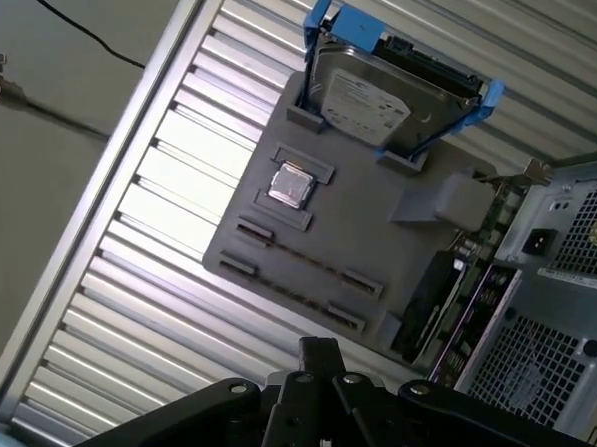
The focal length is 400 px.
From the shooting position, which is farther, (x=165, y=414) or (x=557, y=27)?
(x=557, y=27)

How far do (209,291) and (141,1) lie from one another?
1167 millimetres

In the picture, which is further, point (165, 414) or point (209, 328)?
point (209, 328)

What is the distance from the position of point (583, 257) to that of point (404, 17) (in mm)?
263

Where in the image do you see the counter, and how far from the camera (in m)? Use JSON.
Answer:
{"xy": [170, 184], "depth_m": 0.374}

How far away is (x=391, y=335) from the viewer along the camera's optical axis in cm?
34.4

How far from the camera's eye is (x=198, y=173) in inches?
14.73

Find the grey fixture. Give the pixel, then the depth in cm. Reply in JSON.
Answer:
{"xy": [370, 219], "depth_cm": 37.2}

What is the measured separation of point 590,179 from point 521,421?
12.29 inches

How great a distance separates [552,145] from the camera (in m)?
0.38

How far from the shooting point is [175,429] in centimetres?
8.6

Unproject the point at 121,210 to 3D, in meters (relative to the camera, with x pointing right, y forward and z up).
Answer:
(-0.169, 0.373, 0.012)

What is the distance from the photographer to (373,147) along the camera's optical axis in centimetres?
37.0

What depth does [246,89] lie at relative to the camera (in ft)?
1.23

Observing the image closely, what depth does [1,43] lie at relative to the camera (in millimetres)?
1172

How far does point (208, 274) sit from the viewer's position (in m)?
0.38

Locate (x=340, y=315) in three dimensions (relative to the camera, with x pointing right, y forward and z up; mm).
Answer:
(37, 351, -82)

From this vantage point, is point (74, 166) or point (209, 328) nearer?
point (209, 328)

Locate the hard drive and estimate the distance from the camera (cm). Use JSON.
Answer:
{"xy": [370, 99], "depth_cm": 27.2}

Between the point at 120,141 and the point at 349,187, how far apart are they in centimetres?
22.1
